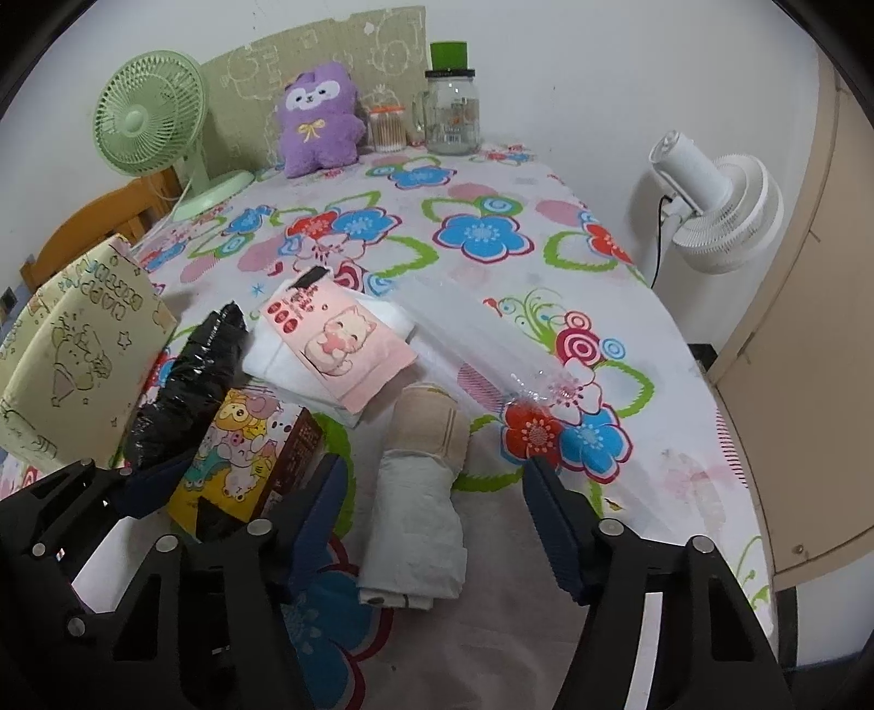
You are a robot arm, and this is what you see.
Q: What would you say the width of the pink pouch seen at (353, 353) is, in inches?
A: 1.5 in
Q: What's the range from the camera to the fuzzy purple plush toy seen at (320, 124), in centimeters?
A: 38.2 cm
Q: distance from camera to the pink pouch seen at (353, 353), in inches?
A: 5.8 in
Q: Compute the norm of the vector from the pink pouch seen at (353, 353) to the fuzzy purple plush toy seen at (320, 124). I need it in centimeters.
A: 45.5 cm
